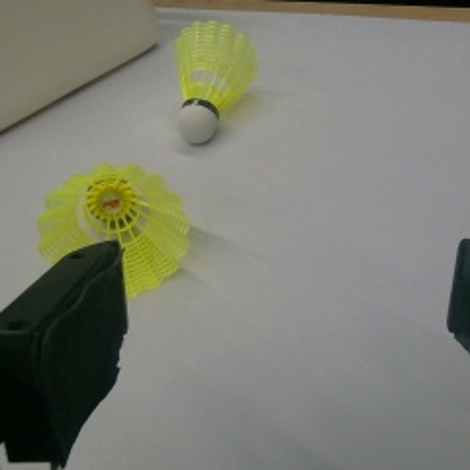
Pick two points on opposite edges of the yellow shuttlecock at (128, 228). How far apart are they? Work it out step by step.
True size ≈ 6.4 cm
Endpoints: (50, 195), (185, 253)
Size in the image = √((185 − 50)² + (253 − 195)²) = 147 px
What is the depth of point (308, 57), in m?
0.378
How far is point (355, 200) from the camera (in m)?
0.228
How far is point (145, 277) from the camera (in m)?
0.209
